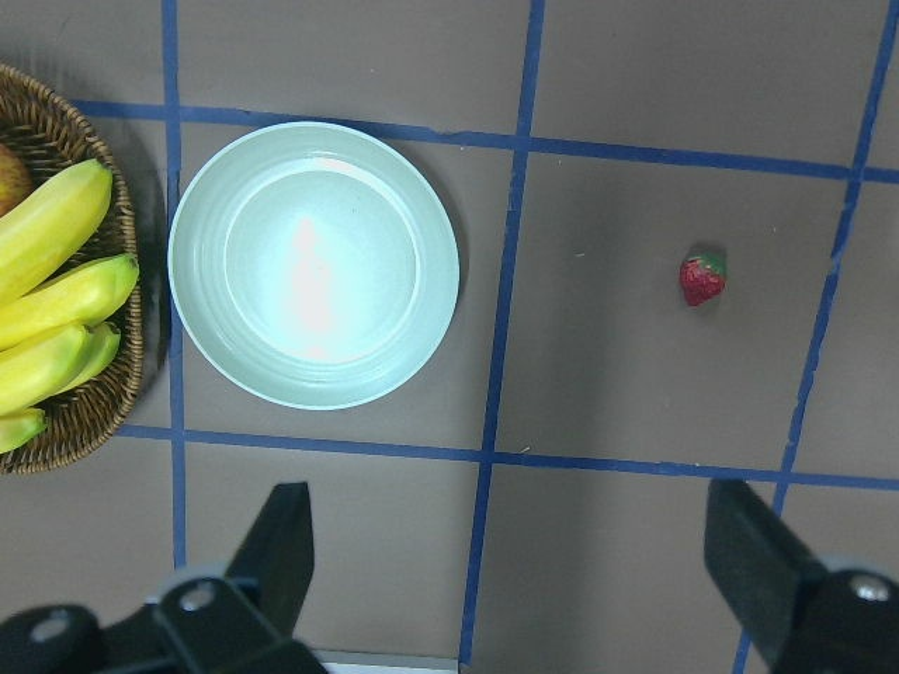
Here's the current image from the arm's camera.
> Any idea how wide the plate is? Round it.
About 20 cm.
> More than 4 cm wide: is that true of the small red strawberry?
No.
> How far off is the plate at [313, 253] from the small red strawberry at [704, 274]? Round it.
About 27 cm.
> Camera distance of the small red strawberry? Round it.
About 45 cm.
